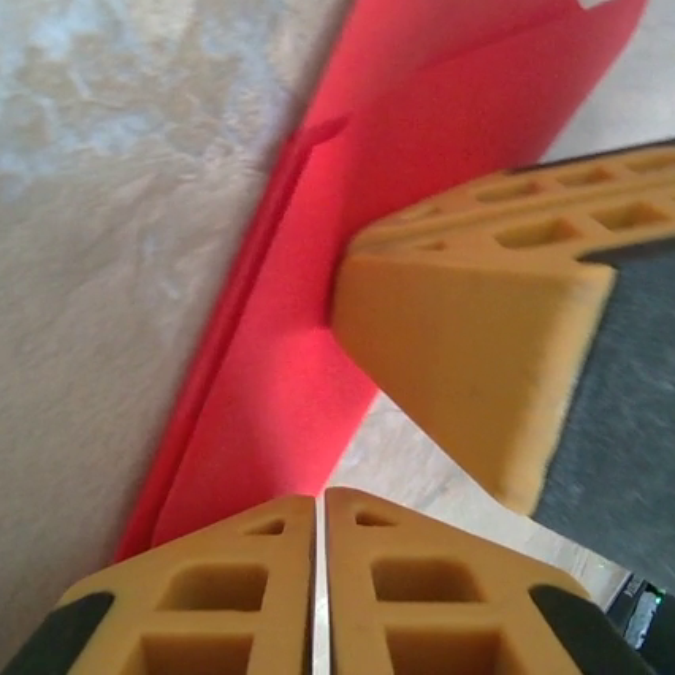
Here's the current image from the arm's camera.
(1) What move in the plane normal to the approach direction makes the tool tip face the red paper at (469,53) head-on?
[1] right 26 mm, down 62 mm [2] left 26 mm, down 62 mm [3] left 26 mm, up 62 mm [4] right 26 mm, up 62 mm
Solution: 4
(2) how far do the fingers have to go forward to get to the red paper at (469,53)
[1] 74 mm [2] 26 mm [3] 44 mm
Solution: 3
